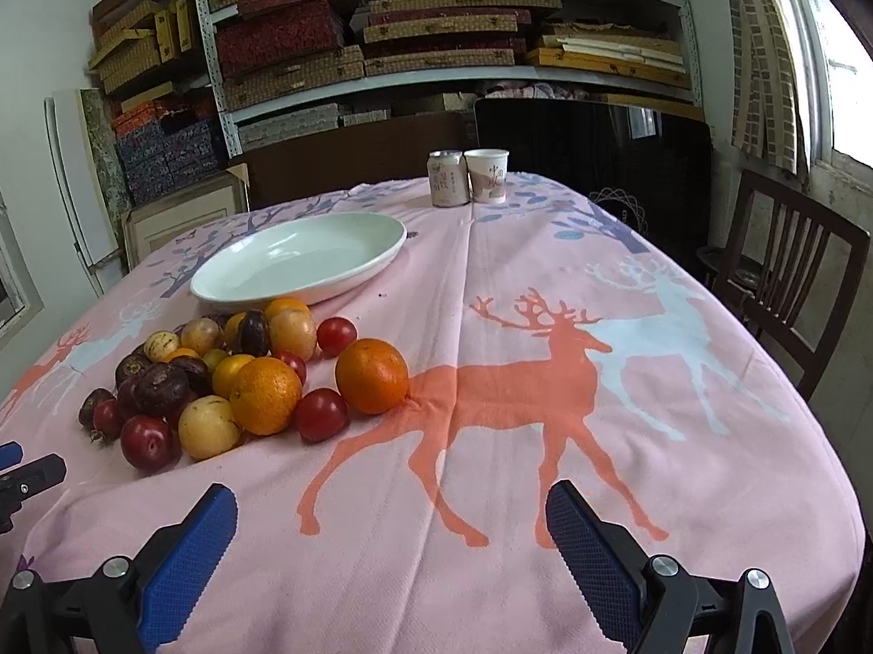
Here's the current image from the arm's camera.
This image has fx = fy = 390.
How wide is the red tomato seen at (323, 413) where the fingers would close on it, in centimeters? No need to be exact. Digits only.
3
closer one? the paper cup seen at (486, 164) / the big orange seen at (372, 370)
big orange
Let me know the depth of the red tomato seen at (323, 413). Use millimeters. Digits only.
216
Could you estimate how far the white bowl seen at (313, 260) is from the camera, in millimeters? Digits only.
449
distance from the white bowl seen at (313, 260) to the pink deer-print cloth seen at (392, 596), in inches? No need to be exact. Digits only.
16
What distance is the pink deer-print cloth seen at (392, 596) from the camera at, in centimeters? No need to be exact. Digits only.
14
